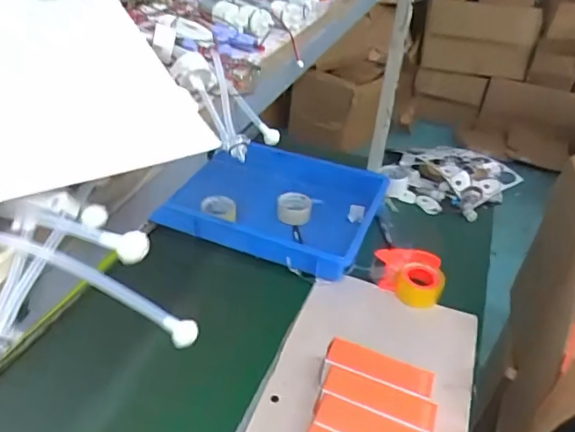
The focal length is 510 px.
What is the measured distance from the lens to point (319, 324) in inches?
37.61

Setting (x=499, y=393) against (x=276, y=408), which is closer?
(x=276, y=408)

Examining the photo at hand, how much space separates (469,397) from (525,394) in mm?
660

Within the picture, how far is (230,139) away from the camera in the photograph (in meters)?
0.386

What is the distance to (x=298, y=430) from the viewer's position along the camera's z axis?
32.73 inches

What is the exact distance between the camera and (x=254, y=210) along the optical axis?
1.317m

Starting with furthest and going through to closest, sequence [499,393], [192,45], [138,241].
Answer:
1. [499,393]
2. [192,45]
3. [138,241]

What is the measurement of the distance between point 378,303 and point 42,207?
2.840ft

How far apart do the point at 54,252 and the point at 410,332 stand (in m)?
0.889

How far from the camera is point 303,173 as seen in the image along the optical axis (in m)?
1.429

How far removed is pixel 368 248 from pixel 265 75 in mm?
713

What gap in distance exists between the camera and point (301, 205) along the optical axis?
126.3 cm

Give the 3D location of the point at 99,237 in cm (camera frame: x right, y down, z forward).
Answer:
(-9.0, 1.0, 24.7)

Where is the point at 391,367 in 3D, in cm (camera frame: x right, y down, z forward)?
(17.1, 24.8, 83.6)

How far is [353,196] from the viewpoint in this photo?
1.474 meters

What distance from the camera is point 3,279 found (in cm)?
24.3

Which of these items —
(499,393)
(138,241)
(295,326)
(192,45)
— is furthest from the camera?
(499,393)

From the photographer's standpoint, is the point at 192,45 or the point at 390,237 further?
the point at 390,237

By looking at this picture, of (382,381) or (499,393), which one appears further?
(499,393)

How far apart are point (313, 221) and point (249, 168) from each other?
0.663 ft

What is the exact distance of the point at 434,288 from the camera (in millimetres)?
1031

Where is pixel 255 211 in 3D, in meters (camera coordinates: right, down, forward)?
(-0.082, -0.011, 1.321)

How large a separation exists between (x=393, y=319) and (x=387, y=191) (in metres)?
0.394
